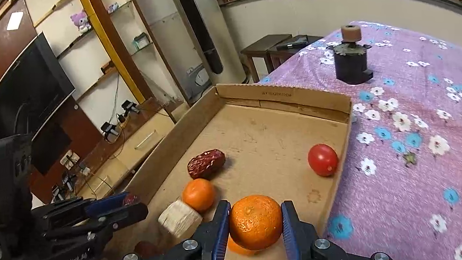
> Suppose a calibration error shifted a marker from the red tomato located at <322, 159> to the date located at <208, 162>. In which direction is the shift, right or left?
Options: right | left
left
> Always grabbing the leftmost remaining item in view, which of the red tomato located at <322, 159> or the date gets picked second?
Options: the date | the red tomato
the red tomato
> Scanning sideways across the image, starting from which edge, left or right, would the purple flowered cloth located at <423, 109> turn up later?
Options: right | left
left
